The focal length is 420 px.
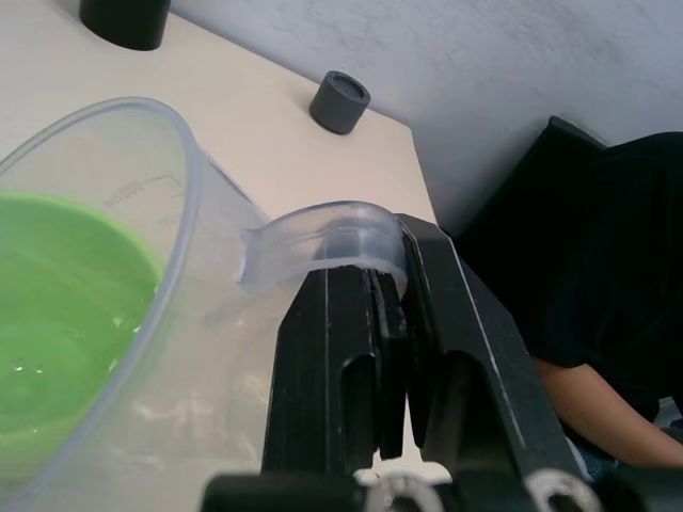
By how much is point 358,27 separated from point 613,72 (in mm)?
438

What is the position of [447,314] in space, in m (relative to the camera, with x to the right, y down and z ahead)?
(0.016, 0.009, 0.062)

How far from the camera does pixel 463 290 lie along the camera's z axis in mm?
66

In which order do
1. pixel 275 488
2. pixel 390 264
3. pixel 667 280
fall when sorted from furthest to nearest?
pixel 667 280
pixel 390 264
pixel 275 488

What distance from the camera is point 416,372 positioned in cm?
6.3

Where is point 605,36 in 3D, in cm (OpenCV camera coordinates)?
(40.5, -33.0, 63.0)

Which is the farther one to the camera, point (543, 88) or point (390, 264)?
point (543, 88)

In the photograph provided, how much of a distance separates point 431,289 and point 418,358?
1.1cm

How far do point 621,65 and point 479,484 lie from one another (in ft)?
2.703

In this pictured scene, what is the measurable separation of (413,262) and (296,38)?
1.890 ft

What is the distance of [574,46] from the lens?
2.084 ft

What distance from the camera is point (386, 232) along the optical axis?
77mm

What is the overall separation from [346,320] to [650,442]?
73.7 centimetres

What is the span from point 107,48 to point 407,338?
1.507 ft

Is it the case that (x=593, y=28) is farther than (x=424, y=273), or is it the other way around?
(x=593, y=28)

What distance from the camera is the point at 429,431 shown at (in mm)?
65

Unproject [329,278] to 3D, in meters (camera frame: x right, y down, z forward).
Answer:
(-0.002, 0.004, 0.068)

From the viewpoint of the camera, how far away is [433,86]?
0.649 m

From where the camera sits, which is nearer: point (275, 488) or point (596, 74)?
point (275, 488)

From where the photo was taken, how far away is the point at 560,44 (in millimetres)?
631

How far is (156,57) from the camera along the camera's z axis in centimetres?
42.9

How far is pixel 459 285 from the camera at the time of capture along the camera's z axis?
67 mm

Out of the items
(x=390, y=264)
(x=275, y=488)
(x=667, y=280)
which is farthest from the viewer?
(x=667, y=280)
